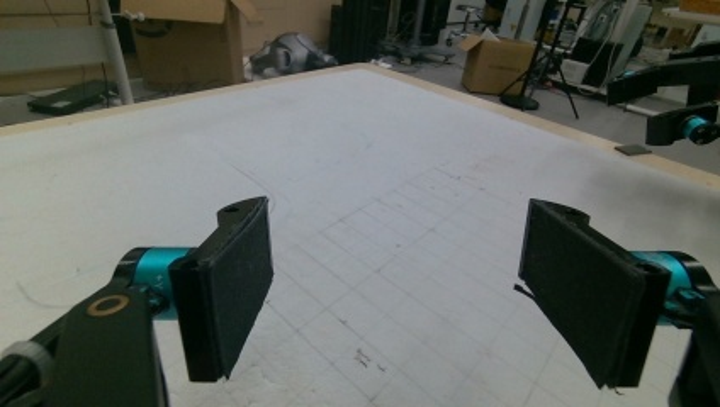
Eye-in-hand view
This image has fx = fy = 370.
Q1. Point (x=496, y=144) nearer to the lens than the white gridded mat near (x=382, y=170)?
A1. nope

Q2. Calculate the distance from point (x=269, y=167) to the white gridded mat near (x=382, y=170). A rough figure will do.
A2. 9 cm

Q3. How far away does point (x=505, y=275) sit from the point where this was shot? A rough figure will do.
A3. 22 cm

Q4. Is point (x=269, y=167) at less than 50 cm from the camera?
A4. yep

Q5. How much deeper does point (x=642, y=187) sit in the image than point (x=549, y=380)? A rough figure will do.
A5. 17 cm

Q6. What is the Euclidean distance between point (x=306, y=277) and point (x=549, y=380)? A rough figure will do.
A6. 13 cm

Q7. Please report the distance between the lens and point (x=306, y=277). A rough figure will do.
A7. 21 cm

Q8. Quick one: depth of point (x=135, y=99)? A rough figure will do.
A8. 197 cm

